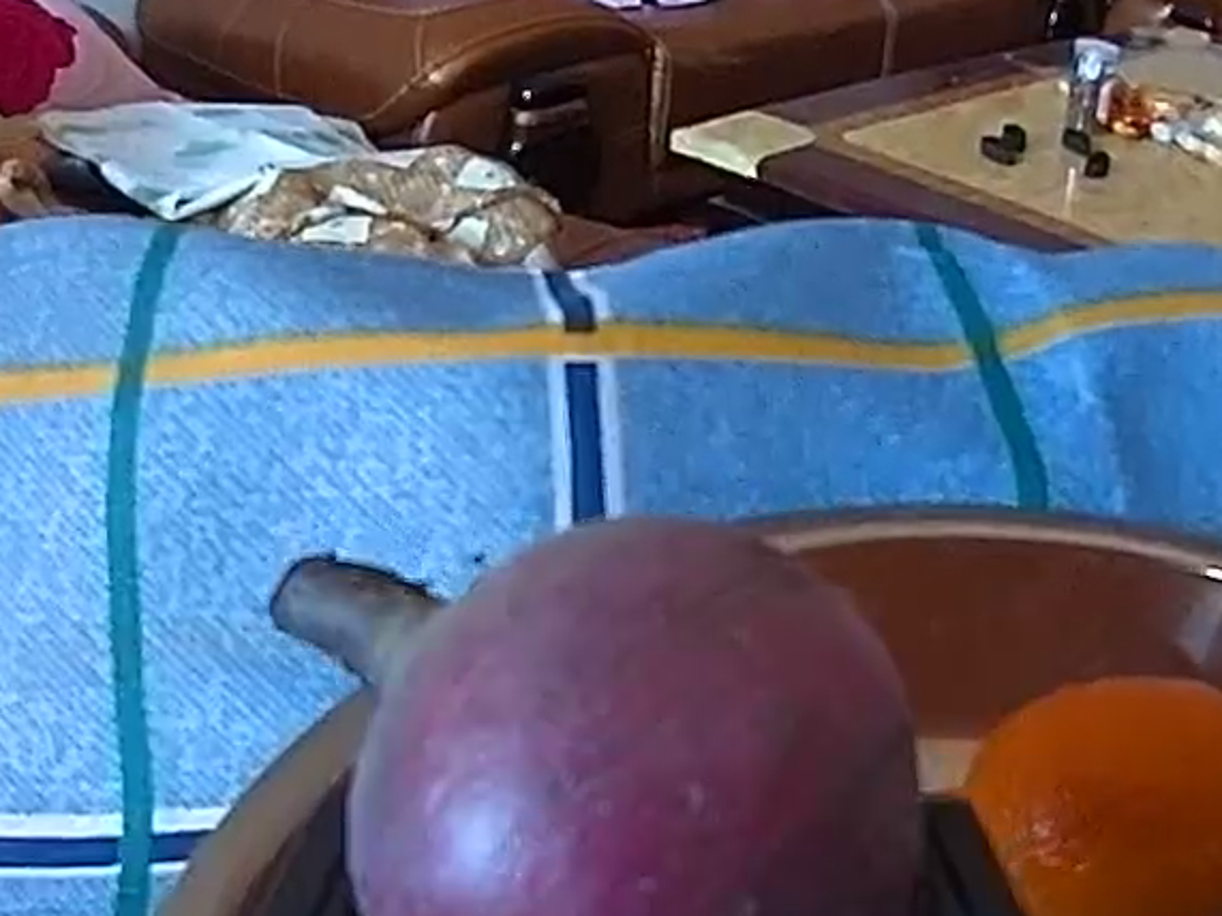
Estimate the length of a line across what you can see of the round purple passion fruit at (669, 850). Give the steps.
Real size ≈ 4.2 cm
Edge pixels: (347, 869), (920, 836)
Apparent size = √((920 − 347)² + (869 − 836)²) = 574 px
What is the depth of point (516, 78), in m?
1.89
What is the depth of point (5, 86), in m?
1.57
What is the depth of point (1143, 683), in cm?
17.5
